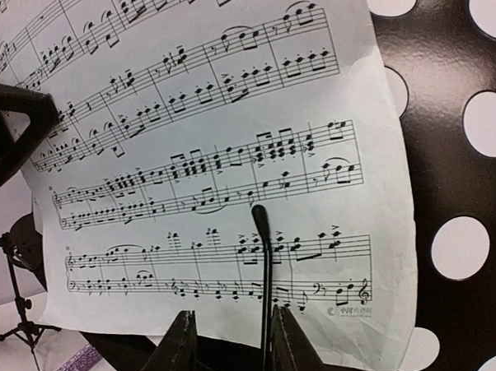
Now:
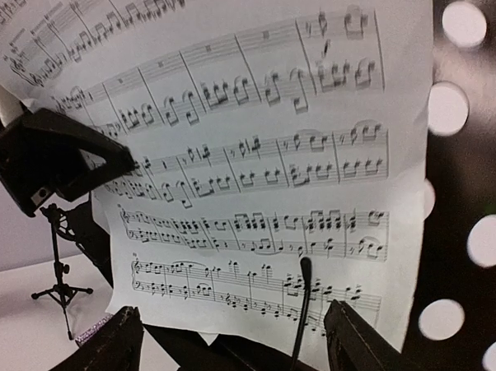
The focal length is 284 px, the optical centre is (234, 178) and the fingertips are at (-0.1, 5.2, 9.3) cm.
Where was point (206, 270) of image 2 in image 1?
[143, 252]
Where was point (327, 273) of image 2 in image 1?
[289, 221]
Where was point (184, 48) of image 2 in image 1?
out of view
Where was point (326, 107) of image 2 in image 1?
out of view
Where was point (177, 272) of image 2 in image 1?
[113, 261]
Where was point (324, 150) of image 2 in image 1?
[258, 48]
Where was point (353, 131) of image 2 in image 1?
[286, 18]
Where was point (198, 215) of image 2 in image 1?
[133, 165]
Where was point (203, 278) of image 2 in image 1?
[142, 263]
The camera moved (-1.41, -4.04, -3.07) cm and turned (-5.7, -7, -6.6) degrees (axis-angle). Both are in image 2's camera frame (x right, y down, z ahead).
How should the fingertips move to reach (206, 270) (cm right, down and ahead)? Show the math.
In image 1: (143, 252)
Lens distortion: small
With the camera's turn undone = (143, 252) rotated by (5.7, 7, 6.6) degrees = (175, 212)
Parallax in y = 212 - 270 = -58 px
Pixels from centre = 212 - 178 = 34 px
Depth = (focal length × move down - pixels from centre × move ahead) / parallax = (284 × (-4.04) - 34 × (-3.07)) / (-58) = (-1147.36 - (-104.38)) / (-58) = -1042.98 / (-58) = 18.0 cm
Right of the camera ≈ -1.9 cm
Down from the camera ≈ 6.1 cm
From the fingertips = (right, down, depth) - fingertips = (-1.9, 6.1, 18.0) - (-0.1, 5.2, 9.3) = (-1.8, 0.9, 8.7) cm
Between the fingers? no
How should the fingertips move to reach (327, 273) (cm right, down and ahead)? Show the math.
In image 1: (289, 221)
Lens distortion: too large to triangulate
Depth by eye ≈ 13.4 cm
Right of the camera ≈ 4.7 cm
Down from the camera ≈ 4.9 cm
From the fingertips = (right, down, depth) - fingertips = (4.7, 4.9, 13.4) - (-0.1, 5.2, 9.3) = (4.8, -0.3, 4.1) cm
Between the fingers? no
